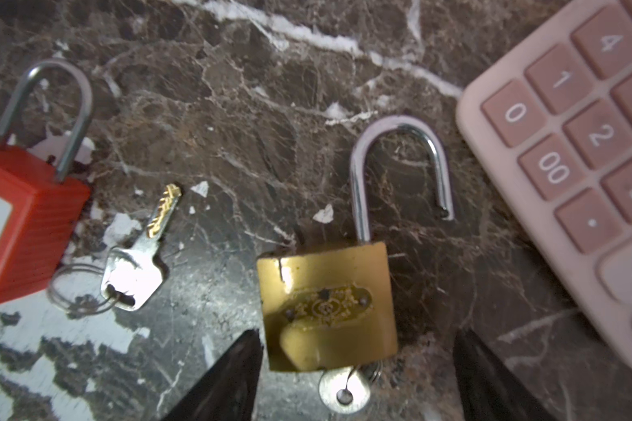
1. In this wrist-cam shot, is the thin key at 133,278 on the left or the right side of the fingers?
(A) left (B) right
A
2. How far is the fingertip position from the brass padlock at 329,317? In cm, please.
1.2 cm.
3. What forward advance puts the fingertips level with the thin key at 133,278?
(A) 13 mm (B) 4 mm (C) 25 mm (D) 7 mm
C
